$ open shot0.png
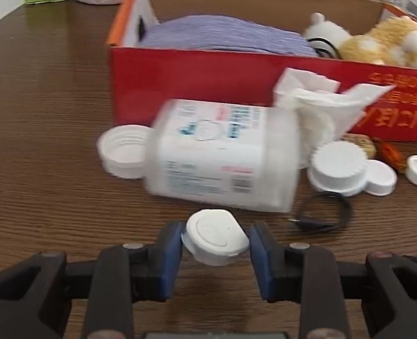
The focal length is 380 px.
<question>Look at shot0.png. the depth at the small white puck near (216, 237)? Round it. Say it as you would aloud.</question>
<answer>fifteen centimetres</answer>
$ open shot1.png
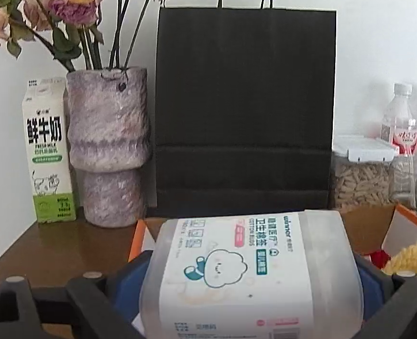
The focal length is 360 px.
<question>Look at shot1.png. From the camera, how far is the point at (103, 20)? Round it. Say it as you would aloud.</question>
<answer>fifty-six centimetres</answer>
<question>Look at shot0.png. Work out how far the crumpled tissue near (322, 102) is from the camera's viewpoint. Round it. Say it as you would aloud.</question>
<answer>twenty-two centimetres</answer>
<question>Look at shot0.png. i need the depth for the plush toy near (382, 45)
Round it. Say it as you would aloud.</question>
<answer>thirty centimetres</answer>
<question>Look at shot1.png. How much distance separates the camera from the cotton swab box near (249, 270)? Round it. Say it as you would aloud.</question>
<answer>twelve centimetres</answer>
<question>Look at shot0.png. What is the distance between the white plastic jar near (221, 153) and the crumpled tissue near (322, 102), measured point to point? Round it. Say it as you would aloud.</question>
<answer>eight centimetres</answer>
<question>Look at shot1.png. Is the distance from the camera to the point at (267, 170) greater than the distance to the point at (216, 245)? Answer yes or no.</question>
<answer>yes</answer>
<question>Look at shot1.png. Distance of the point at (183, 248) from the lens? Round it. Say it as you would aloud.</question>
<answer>thirteen centimetres</answer>
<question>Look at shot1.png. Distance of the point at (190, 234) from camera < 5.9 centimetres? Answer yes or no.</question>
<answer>no</answer>
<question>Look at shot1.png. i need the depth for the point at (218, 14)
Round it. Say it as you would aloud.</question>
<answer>forty-seven centimetres</answer>
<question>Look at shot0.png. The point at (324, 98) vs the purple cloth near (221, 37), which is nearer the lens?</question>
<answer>the point at (324, 98)</answer>
